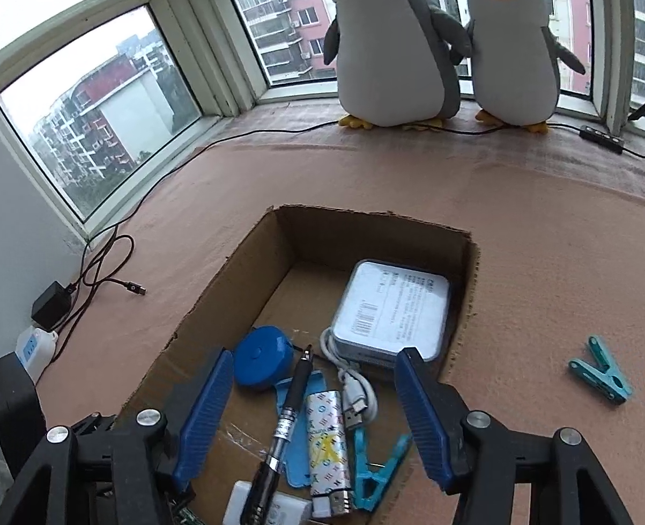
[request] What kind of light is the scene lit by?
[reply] Daylight from the windows
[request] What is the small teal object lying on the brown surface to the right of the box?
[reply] It is a teal clip that looks like a clothespin.
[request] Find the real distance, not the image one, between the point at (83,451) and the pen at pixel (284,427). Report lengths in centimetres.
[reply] 13.4cm
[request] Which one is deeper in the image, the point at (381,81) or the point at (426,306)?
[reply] The point at (381,81)
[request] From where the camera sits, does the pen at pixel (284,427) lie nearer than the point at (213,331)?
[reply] Yes
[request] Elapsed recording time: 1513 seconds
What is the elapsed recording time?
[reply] 1513 seconds
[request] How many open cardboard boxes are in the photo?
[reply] There is one open cardboard box.
